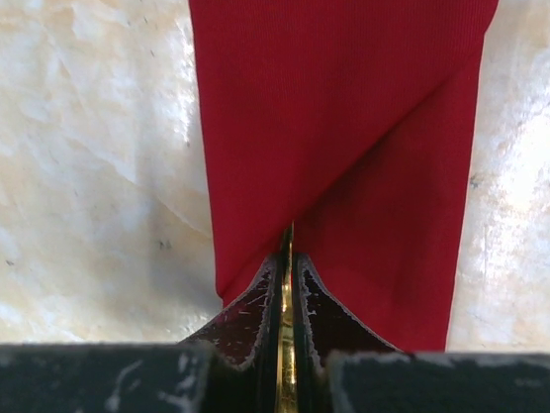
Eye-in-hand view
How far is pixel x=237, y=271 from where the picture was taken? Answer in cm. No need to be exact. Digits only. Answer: 17
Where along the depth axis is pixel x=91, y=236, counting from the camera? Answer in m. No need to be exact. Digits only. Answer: 0.20
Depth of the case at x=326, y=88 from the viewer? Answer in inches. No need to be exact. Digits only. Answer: 5
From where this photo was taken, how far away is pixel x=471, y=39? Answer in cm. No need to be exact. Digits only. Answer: 11
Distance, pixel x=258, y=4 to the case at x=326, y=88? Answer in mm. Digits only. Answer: 32
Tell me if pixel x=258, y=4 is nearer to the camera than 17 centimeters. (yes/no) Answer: yes
